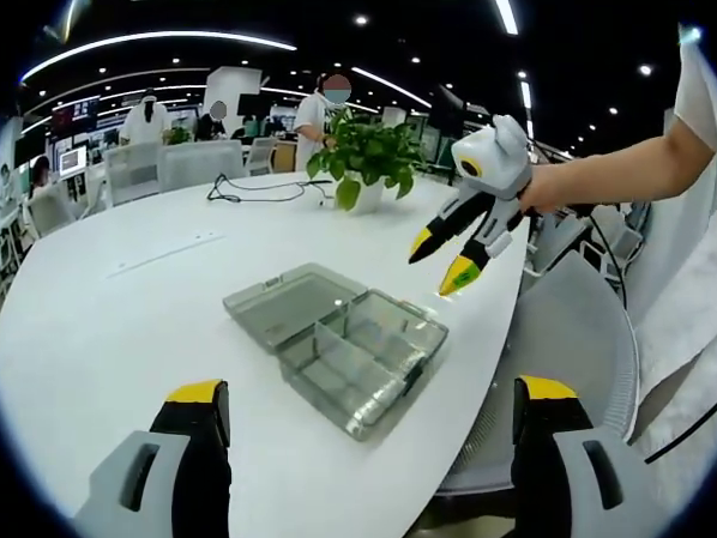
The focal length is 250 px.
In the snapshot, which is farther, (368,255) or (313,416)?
(368,255)

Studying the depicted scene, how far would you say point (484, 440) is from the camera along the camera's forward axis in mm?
187

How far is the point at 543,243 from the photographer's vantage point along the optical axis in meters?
1.298

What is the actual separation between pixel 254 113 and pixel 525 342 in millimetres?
4171

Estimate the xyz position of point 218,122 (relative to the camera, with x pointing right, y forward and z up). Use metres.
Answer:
(-2.178, 2.977, 2.252)

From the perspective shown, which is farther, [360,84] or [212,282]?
[360,84]

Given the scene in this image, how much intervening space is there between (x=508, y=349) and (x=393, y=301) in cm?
19.9

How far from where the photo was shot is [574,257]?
0.336 meters

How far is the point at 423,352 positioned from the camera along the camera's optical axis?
23.9 cm

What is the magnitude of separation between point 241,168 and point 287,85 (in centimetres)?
516.6

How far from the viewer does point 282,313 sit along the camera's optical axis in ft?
0.958

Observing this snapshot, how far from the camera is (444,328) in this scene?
27.3cm

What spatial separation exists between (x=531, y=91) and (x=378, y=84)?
3.274m

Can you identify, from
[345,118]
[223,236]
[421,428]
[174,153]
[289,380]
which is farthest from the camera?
[174,153]

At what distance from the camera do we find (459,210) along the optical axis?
0.279 metres

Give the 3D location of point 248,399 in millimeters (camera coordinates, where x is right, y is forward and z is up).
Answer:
(-109, 207, -128)

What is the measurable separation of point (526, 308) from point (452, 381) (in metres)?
0.239

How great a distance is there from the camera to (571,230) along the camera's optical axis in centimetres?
100.9

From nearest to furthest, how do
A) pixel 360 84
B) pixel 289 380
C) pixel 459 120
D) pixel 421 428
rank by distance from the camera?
1. pixel 421 428
2. pixel 289 380
3. pixel 459 120
4. pixel 360 84

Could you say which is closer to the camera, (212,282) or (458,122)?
(212,282)

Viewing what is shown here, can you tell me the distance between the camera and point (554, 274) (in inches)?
14.62

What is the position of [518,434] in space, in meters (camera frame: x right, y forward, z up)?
(0.062, 0.068, -0.065)

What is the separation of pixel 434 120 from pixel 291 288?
7.784ft
